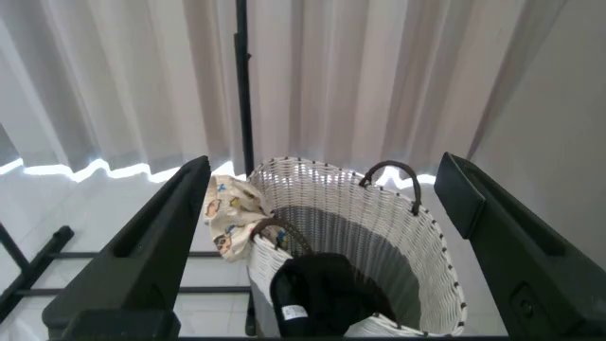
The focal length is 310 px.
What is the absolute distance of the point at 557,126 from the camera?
971mm

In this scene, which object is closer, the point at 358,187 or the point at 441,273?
the point at 441,273

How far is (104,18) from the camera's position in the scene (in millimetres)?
1005

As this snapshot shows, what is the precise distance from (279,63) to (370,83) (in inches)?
13.07

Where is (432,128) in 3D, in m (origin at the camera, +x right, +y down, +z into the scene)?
(0.529, -0.163, 1.230)

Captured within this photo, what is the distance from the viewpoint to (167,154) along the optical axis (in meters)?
1.363

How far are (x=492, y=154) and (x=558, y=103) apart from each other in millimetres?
298

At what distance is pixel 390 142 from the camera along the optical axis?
48.36 inches

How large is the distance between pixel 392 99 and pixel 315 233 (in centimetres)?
58.6

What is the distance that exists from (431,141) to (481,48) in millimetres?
380

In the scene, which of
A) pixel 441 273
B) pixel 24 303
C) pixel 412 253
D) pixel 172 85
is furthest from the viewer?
pixel 172 85

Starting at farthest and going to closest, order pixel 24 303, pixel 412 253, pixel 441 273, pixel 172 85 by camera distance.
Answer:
pixel 172 85, pixel 24 303, pixel 412 253, pixel 441 273

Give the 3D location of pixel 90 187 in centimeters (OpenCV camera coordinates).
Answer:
(-90.6, 7.9, 129.7)

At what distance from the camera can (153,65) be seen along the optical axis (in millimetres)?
1117

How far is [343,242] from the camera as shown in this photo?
2.777 feet

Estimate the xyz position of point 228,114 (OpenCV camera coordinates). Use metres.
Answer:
(-0.278, -0.209, 1.171)

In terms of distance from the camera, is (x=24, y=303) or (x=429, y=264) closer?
(x=429, y=264)

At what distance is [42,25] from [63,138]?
0.450m

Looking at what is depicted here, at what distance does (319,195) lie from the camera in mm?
816

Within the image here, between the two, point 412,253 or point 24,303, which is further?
point 24,303

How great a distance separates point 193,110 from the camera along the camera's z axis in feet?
3.922

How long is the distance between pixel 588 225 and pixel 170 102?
144.2cm

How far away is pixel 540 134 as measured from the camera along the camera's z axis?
3.368 ft
